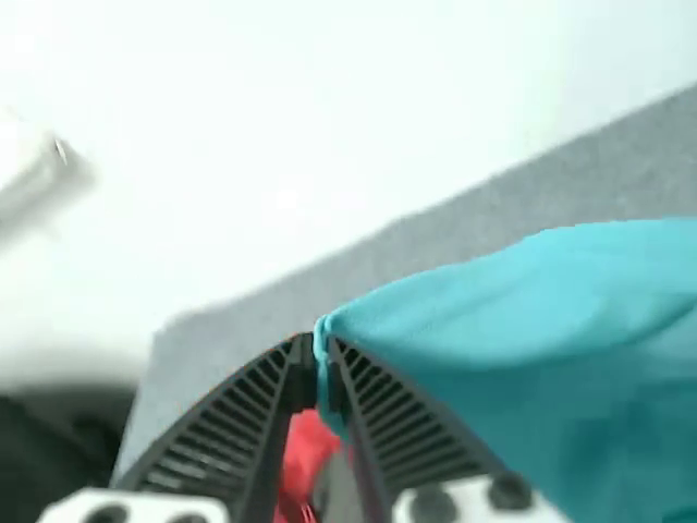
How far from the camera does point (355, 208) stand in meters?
0.562

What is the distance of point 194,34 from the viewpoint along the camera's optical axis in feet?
1.407

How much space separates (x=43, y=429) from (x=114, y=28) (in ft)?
1.589

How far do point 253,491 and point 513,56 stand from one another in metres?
0.455

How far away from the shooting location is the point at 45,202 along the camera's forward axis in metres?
0.556

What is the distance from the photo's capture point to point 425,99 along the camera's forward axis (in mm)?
471

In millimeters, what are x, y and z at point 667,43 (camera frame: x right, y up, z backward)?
(283, 193, -432)

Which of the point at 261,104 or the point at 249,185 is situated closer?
the point at 261,104

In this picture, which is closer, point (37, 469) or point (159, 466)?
point (159, 466)

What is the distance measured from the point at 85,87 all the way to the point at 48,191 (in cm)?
14.4

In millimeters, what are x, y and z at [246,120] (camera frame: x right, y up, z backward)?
(-98, 140, -486)

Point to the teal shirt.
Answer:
(523, 328)

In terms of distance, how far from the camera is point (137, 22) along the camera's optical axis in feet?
1.388

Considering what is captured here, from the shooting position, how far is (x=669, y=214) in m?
0.395

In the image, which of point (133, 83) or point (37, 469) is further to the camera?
point (37, 469)

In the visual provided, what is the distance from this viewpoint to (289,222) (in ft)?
1.889

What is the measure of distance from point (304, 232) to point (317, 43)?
221 millimetres

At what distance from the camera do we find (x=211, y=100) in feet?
1.550
